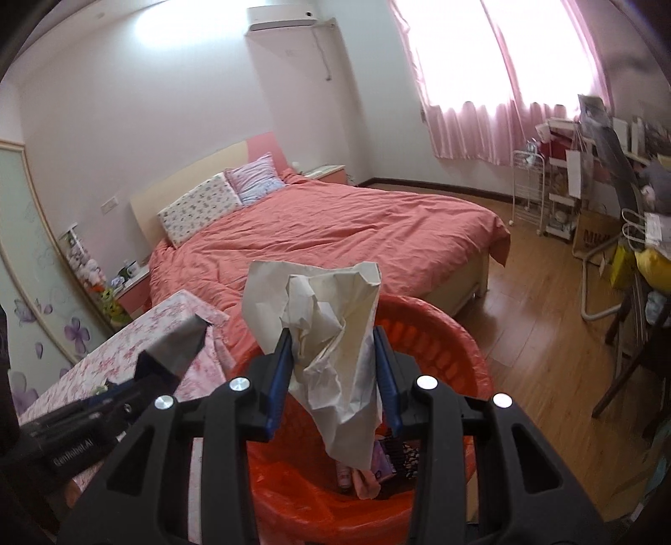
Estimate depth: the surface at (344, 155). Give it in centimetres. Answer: 282.9
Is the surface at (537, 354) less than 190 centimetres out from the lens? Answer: yes
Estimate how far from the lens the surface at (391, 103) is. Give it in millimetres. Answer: 2262
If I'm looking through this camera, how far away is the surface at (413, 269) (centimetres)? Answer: 74.2
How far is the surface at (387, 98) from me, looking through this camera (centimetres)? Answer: 225.0
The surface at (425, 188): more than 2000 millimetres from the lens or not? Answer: yes
